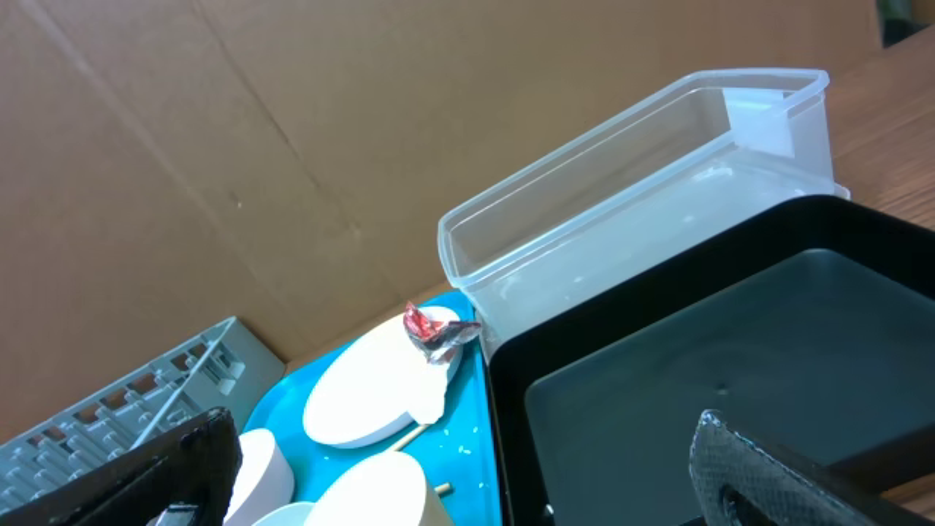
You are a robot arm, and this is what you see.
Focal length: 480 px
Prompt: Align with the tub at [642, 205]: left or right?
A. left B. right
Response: B

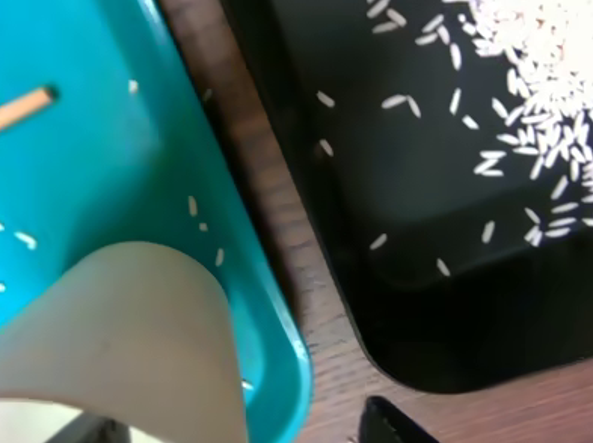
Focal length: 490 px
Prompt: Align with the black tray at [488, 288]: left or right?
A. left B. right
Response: B

